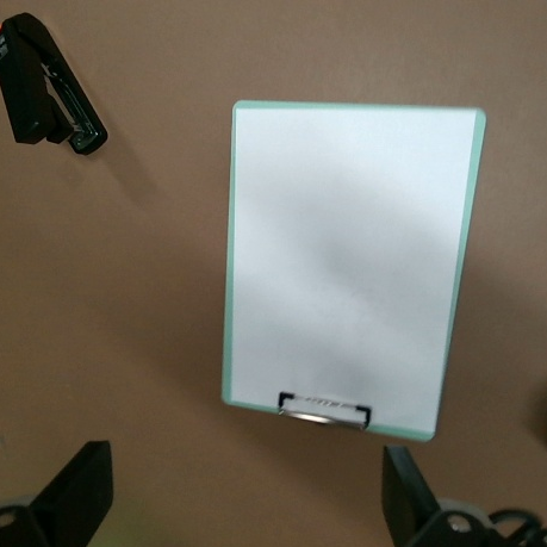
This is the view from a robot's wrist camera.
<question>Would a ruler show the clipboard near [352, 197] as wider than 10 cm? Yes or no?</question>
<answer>yes</answer>
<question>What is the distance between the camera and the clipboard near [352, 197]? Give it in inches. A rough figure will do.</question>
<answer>Around 17 in.</answer>
